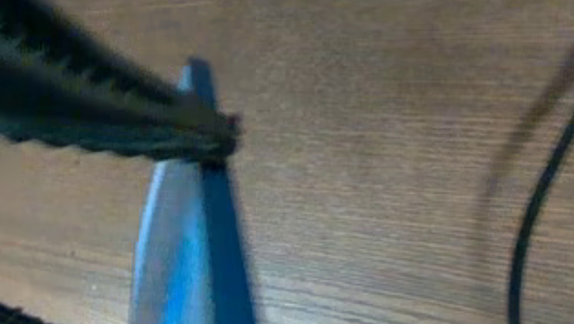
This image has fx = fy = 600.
Work out how far the spot at column 97, row 251 is from the camera's viewpoint. Reply in plain English. -> 351 millimetres from the camera.
Please estimate how far the spot at column 379, row 97 lies from the spot at column 6, row 280. Reply in plain English. -> I get 307 millimetres.
What depth does the camera see the spot at column 6, row 280 at? Reply in plain English. -> Depth: 408 millimetres.
Work out which of the spot at column 70, row 227 and the spot at column 472, row 68 is closer to the camera. Reply in plain English. -> The spot at column 472, row 68 is closer to the camera.
